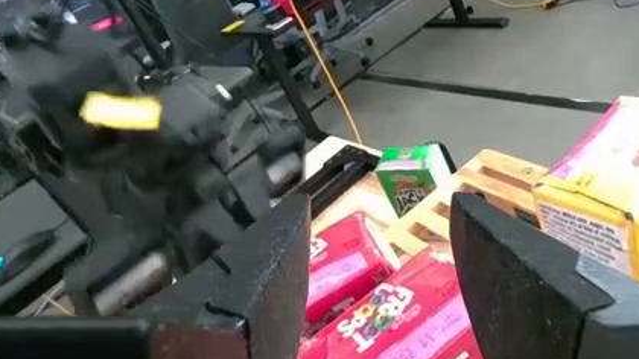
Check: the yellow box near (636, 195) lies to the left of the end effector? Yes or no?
No.

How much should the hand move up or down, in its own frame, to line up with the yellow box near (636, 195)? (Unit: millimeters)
Move the gripper 27mm down.

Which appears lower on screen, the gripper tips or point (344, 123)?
In the photo, the gripper tips appear lower than point (344, 123).

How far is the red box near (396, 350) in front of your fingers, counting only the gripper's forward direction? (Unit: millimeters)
I'd say 30mm.

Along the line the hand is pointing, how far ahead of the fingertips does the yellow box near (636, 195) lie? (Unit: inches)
About 2.3in along the axis.

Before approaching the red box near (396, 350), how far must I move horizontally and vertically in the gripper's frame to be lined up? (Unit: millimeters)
It's 8mm right and 70mm down.

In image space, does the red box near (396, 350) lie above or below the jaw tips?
In the frame, the red box near (396, 350) is below the jaw tips.

